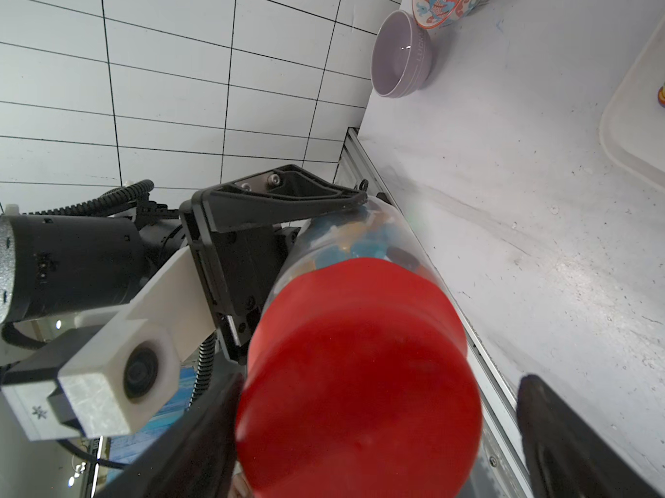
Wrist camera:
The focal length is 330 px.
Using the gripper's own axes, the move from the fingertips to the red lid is 0.01 m left, 0.02 m up and 0.01 m back.
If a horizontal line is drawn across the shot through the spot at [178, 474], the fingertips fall above it.
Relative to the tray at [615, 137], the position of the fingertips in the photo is lower.
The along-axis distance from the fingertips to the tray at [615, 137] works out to 0.22 m.
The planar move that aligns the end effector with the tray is 0.20 m right and 0.01 m up.
